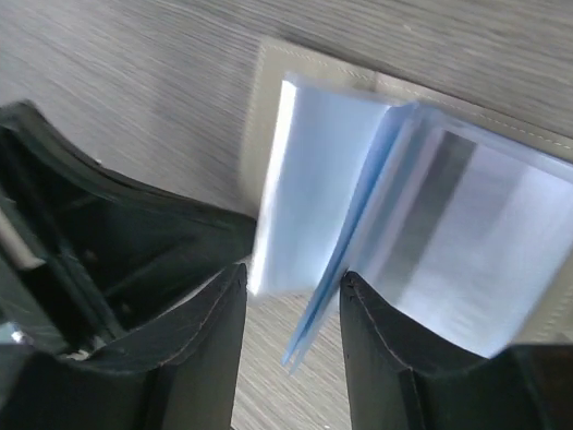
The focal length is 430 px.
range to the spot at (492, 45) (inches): 5.9
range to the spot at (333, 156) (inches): 6.7
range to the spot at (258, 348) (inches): 9.7
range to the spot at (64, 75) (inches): 12.8
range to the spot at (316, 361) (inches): 8.7
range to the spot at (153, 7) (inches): 10.0
